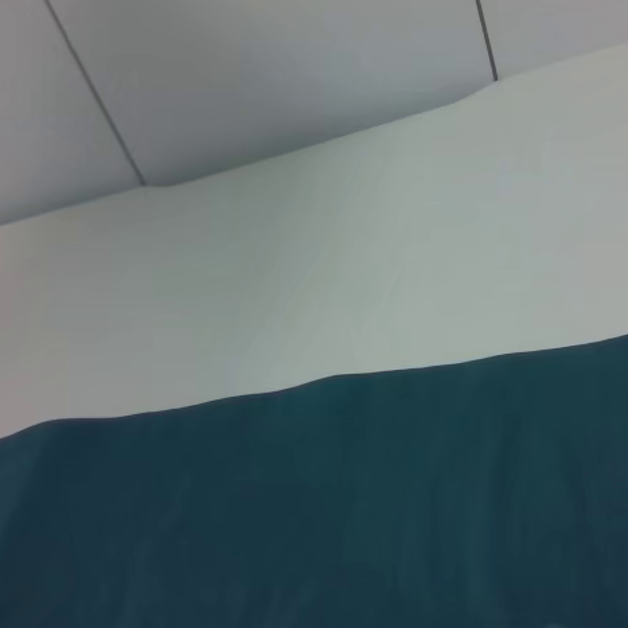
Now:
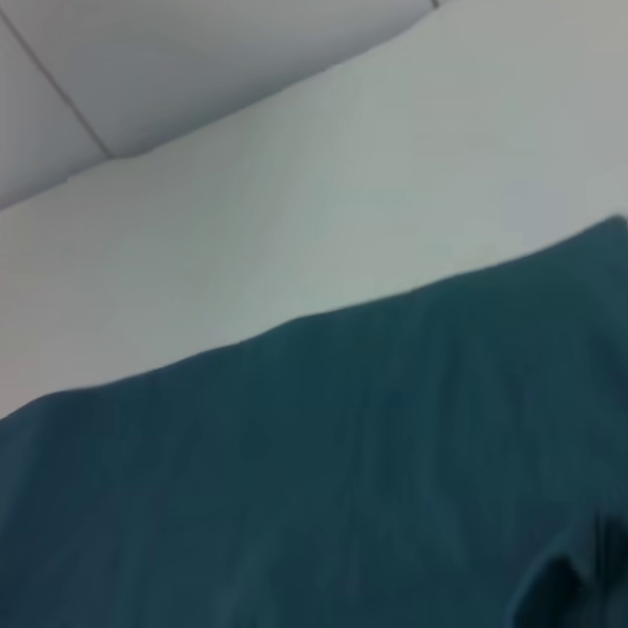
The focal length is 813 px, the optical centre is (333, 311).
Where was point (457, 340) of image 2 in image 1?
[515, 423]
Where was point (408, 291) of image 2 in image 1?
[459, 362]
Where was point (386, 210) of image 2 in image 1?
[437, 275]
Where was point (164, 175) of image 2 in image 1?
[197, 208]
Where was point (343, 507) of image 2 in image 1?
[380, 591]
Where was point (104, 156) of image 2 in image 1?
[137, 181]
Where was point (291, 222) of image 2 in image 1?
[331, 273]
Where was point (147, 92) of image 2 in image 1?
[190, 123]
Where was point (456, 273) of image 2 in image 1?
[514, 351]
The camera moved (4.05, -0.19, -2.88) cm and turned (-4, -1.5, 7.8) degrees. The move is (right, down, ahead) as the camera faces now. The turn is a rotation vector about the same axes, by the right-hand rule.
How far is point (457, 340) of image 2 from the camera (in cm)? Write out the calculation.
Match in image 1: (515, 423)
Lens distortion: small
With the camera's turn undone = (515, 423) rotated by (4, 1.5, -7.8) degrees = (546, 339)
Disparity in x = 546 - 457 = 89 px
Pixels from centre = 546 - 333 = 213 px
Depth = (focal length * move right - pixels from centre * move ahead) / disparity = (813 * 4.05 - 213 * (-2.88)) / 89 = (3292.65 - (-613.44)) / 89 = 3906.09 / 89 = 43.9 cm
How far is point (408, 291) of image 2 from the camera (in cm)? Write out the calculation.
Match in image 1: (459, 362)
Lens distortion: small
With the camera's turn undone = (459, 362) rotated by (4, 1.5, -7.8) degrees = (483, 286)
Disparity in x = 483 - 408 = 75 px
Pixels from centre = 483 - 333 = 150 px
Depth = (focal length * move right - pixels from centre * move ahead) / disparity = (813 * 4.05 - 150 * (-2.88)) / 75 = (3292.65 - (-432)) / 75 = 3724.65 / 75 = 49.7 cm
